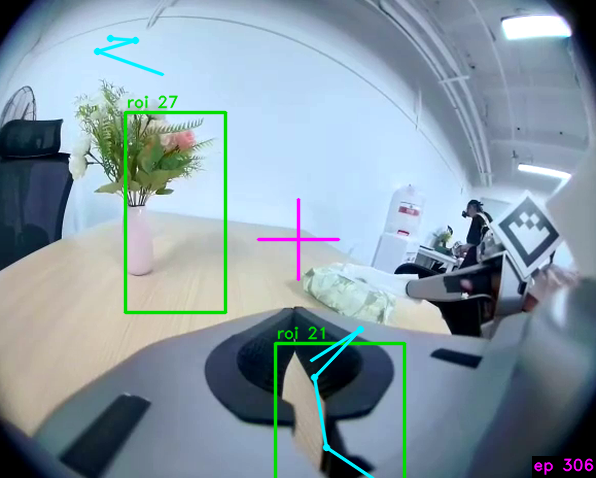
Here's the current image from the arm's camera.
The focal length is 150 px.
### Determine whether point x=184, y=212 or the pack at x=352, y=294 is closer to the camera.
pack at x=352, y=294

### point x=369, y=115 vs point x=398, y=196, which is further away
point x=398, y=196

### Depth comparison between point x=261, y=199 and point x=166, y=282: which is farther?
point x=261, y=199

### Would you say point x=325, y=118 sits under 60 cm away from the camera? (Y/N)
N.

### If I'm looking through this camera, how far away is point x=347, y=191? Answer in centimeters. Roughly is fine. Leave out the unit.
108

